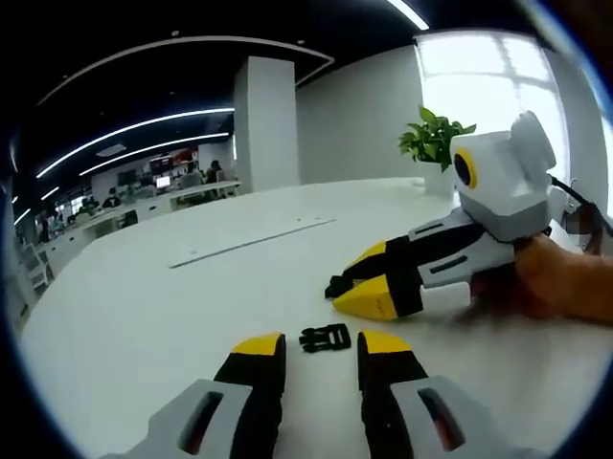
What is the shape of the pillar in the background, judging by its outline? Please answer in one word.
Rectangular.
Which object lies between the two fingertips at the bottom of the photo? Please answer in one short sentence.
A small black buckle piece lies between the two fingertips.
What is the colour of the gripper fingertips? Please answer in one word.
Yellow.
What is the distance between the camera and pixel column 216, row 112? Roughly is fine.
Approximately 3.77 m
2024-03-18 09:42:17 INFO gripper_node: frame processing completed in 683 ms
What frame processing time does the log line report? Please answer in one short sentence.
The log line reports a frame processing time of 683 ms.
Tell me the distance from the viewpoint to pixel column 247, row 71. Roughly is fine.
Approximately 2.09 m
